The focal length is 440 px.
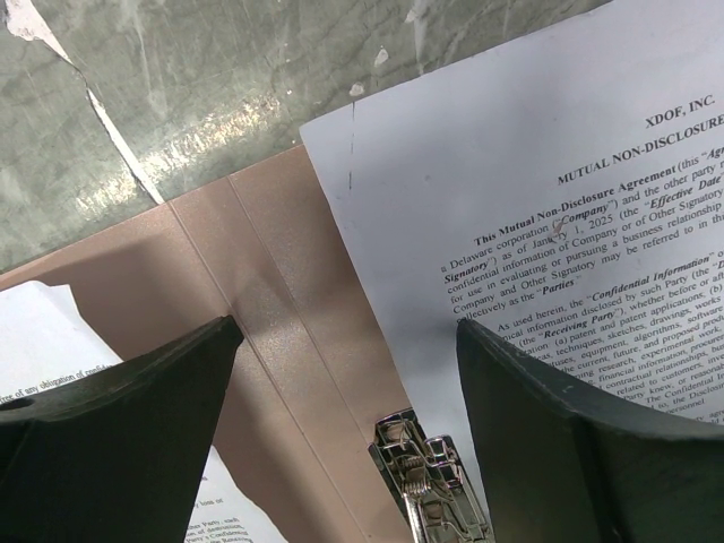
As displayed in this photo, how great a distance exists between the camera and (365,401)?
6.46 inches

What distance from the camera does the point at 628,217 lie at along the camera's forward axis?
0.464 feet

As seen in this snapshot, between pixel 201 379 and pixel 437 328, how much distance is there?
0.078m

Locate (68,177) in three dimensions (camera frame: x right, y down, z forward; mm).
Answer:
(-88, -29, 132)

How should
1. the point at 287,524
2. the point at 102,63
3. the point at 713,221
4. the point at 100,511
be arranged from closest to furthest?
the point at 100,511 → the point at 102,63 → the point at 713,221 → the point at 287,524

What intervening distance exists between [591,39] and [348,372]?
128mm

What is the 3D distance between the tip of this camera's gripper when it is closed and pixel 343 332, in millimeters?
4

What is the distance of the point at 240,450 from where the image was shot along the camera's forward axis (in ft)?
0.561

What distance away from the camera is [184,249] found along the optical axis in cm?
14.0

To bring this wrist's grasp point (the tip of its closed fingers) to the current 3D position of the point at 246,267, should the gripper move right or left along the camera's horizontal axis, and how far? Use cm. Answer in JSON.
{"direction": "left", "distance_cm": 3.1}

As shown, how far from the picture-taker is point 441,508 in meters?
0.182

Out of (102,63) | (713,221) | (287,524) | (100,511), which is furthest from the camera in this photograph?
(287,524)

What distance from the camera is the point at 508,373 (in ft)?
0.315

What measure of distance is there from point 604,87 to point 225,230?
0.120 metres

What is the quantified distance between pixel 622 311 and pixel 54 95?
0.191m

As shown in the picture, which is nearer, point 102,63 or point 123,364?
point 123,364

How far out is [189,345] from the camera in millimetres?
113

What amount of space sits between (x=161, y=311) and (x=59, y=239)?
0.038 metres

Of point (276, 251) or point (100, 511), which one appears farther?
point (276, 251)

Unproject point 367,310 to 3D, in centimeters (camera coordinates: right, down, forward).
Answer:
(0.2, 1.2, 15.1)

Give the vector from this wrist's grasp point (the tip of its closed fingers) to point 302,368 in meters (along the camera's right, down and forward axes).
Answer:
(-0.015, 0.016, 0.009)

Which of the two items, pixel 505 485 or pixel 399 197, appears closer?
pixel 505 485

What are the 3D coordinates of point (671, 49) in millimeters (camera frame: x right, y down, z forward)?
(88, -64, 124)

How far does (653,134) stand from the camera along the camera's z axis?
0.132 metres

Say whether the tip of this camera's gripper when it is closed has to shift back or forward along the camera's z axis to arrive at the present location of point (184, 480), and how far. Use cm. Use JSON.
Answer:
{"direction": "back", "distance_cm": 3.9}

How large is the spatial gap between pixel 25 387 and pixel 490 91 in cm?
18.4

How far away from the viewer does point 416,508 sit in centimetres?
18.2
